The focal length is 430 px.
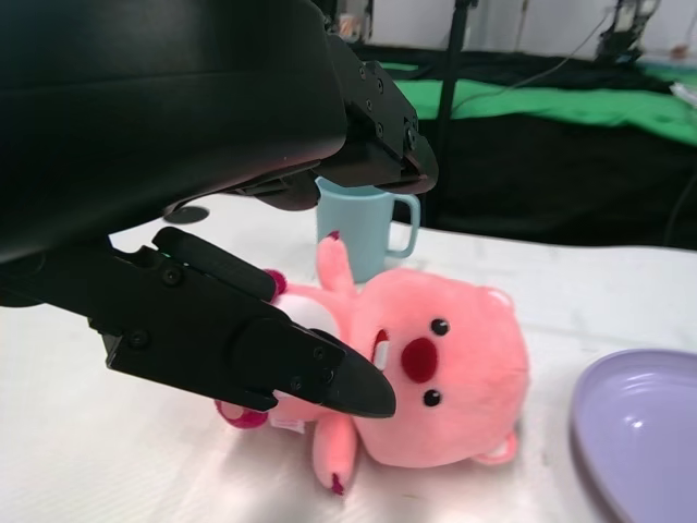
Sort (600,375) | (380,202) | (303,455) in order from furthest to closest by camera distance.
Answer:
(380,202)
(600,375)
(303,455)

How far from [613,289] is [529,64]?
0.814 m

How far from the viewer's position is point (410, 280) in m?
0.243

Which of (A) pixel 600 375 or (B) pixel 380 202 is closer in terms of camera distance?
(A) pixel 600 375

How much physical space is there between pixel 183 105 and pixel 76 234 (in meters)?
0.025

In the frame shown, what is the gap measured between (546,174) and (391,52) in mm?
679

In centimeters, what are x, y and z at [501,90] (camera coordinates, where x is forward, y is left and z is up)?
(86.3, -29.5, 34.3)

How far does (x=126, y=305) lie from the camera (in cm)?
8.1

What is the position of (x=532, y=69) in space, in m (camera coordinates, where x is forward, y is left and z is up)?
(1.026, -0.425, 0.461)

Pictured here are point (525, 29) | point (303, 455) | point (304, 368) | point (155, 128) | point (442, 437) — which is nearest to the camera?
point (155, 128)

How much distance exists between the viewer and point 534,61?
1109 mm

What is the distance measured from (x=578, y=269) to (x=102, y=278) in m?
0.517

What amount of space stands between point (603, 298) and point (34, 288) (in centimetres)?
49.2

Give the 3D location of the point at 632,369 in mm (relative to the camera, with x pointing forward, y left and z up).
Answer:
(346, -225, -88)

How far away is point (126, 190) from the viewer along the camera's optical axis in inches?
2.45

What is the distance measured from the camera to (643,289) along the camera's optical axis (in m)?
0.466

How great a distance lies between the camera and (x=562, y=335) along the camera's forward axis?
15.50 inches

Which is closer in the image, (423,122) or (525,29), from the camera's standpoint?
(423,122)

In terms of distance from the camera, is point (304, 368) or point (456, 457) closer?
point (304, 368)

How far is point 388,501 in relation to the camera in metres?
0.251

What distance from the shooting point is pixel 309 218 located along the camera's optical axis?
556 mm

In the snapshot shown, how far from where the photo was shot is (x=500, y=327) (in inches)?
9.43

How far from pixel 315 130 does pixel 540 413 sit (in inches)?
12.03
